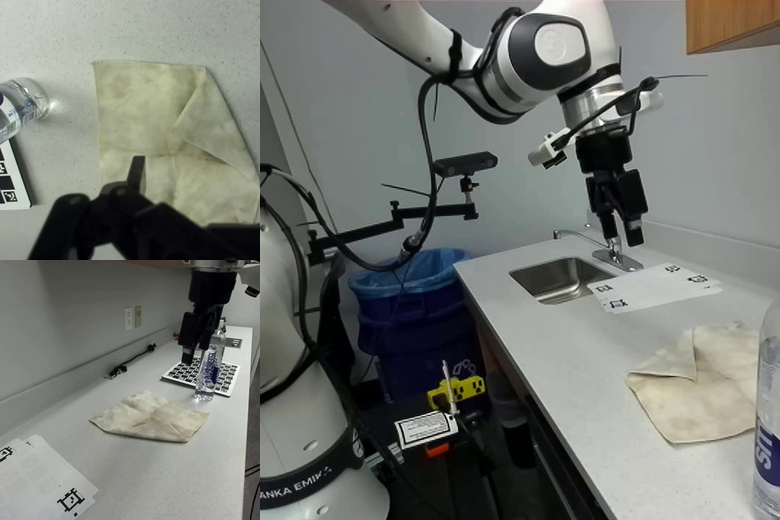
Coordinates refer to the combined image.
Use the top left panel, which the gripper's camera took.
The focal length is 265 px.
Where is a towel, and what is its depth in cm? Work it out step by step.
Position in the image: (163, 134)
Opposite edges: (98, 144), (243, 139)
Apparent size = sqrt((243 - 98)^2 + (144 - 139)^2) = 145 px
Actual size ≈ 24.1 cm
Depth = focal length * actual size / apparent size = 265 * 24.1 / 145 = 44.0 cm
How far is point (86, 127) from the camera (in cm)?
44.4
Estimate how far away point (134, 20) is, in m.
0.368
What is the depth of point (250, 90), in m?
0.390
